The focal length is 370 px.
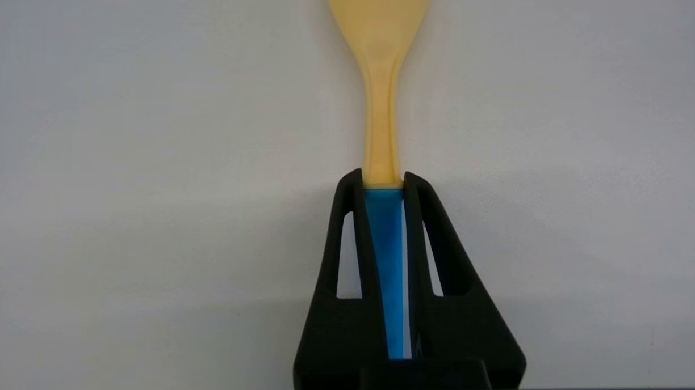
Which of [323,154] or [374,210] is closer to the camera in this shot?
[374,210]

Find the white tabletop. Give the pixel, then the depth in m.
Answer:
[160, 161], 0.153 m

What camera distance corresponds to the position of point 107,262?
152mm

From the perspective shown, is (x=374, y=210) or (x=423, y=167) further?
(x=423, y=167)

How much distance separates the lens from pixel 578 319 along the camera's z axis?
13.6 centimetres

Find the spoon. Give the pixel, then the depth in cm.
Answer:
(381, 122), 12.7 cm

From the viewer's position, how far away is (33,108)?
0.159m

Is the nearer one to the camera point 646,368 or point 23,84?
point 646,368

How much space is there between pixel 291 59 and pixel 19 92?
0.118 metres

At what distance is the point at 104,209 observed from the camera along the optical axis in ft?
0.504

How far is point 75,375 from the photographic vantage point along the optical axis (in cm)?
14.9

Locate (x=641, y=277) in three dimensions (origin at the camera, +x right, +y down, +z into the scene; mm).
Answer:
(114, 32, 136)

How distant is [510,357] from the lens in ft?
0.217

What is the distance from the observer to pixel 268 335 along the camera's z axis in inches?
5.69

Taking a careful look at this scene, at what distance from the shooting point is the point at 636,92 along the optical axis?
0.142m

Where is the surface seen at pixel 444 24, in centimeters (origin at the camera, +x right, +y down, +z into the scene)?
(4.0, -7.0, 15.0)

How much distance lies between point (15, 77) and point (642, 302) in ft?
0.894

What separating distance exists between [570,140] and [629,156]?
24 mm

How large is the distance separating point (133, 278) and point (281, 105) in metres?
0.093
